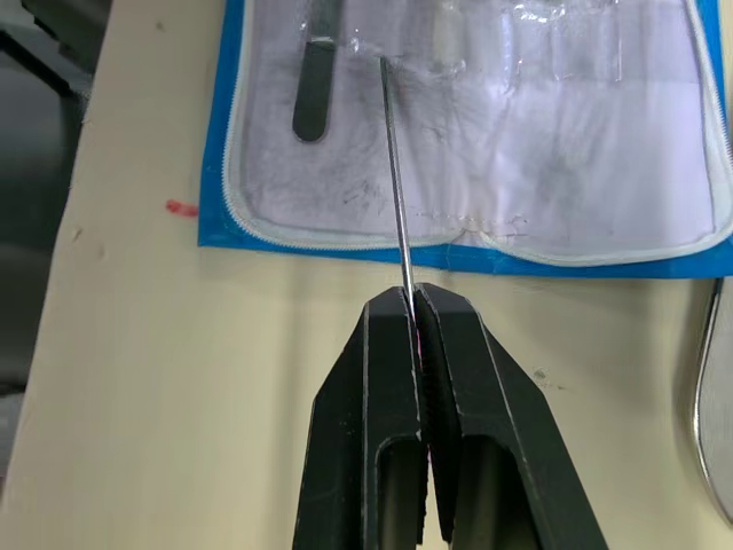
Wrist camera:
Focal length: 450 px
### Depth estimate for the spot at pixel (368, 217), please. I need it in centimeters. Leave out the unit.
15.1

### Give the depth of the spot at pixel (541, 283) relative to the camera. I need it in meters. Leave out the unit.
0.170

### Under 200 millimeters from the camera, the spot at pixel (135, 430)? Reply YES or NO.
YES

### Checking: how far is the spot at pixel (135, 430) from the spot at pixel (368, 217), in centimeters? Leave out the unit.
9.9

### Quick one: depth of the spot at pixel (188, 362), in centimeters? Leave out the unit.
14.1

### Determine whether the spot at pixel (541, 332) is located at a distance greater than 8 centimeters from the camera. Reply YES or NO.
YES

